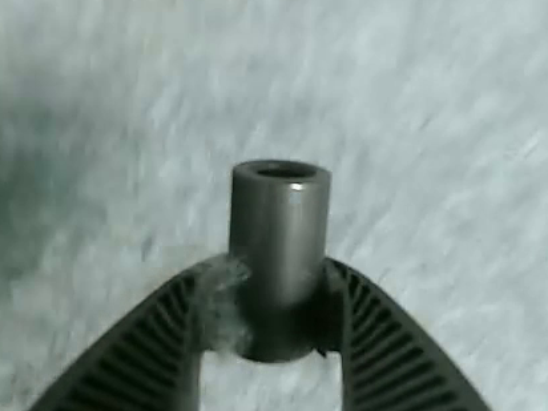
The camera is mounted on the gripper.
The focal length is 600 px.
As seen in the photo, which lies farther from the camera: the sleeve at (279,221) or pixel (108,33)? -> Pixel (108,33)
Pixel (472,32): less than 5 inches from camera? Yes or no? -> No
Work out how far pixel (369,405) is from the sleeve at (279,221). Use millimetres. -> About 35 millimetres
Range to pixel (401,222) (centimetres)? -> About 25.7 centimetres
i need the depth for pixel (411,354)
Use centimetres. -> About 10.0 centimetres
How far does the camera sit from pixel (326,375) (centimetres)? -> About 23.6 centimetres
